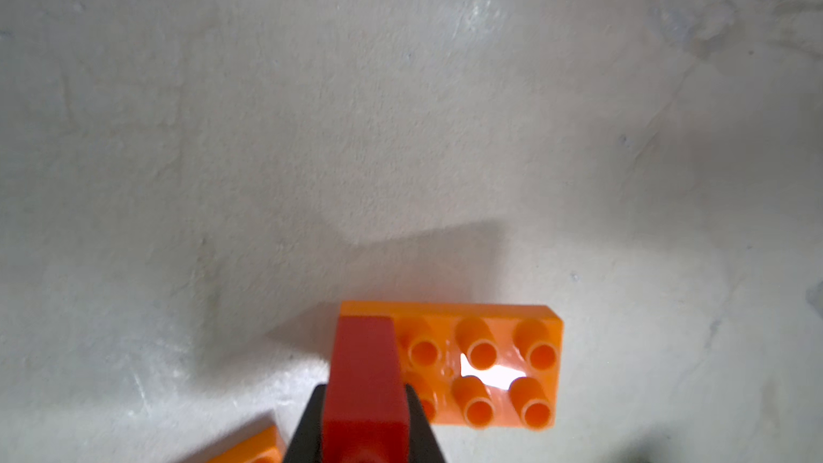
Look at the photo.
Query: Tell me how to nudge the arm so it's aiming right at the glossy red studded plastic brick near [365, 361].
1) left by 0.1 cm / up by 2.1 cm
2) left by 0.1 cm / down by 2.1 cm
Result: 1
